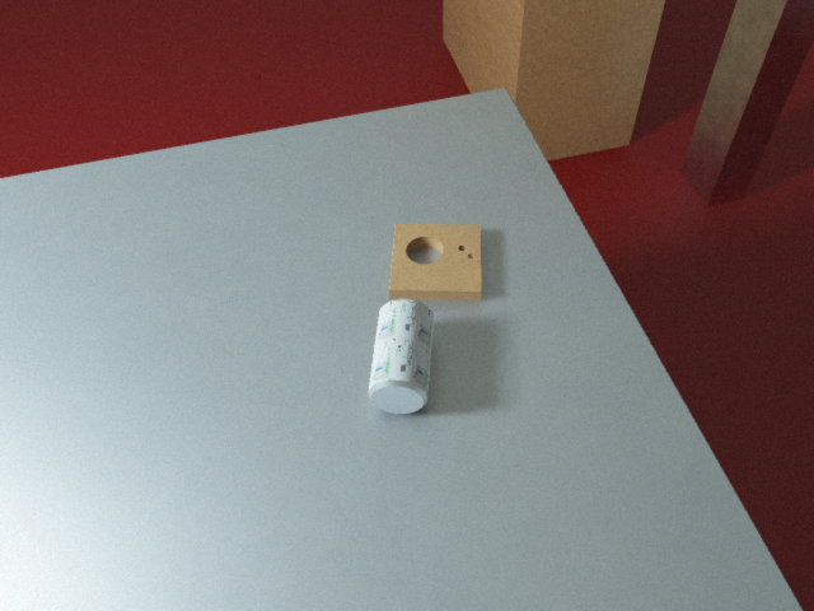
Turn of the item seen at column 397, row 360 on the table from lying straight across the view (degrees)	85
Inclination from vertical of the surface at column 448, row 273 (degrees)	90
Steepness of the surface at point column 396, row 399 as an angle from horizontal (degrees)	90
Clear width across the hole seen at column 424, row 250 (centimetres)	5.0
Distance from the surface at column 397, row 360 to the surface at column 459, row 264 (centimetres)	20.4
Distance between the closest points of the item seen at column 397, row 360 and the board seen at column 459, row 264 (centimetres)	4.8
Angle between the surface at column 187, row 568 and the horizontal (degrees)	0
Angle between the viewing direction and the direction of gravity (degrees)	39
